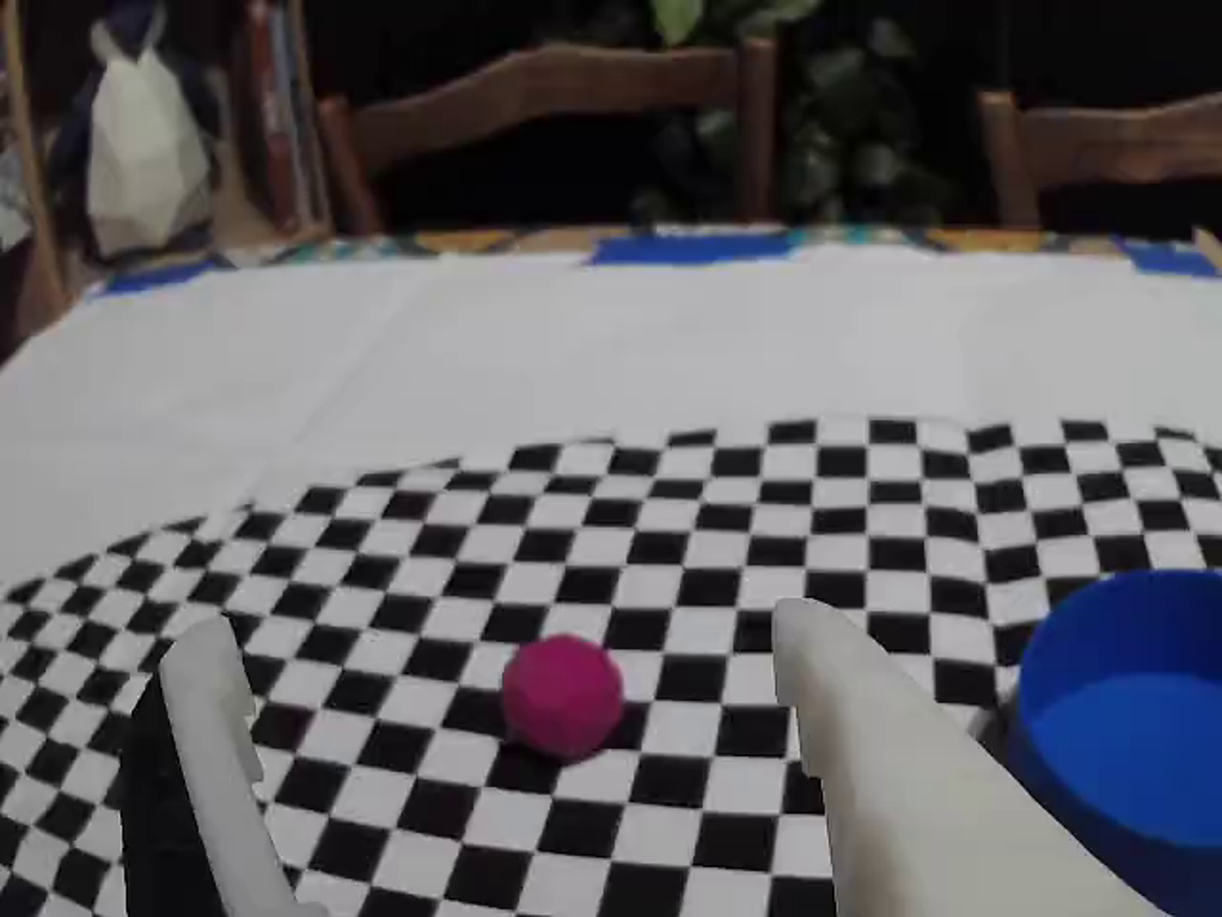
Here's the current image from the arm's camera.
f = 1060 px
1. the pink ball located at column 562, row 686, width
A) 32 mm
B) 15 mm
A
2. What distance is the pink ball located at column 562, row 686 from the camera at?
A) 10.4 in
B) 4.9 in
A
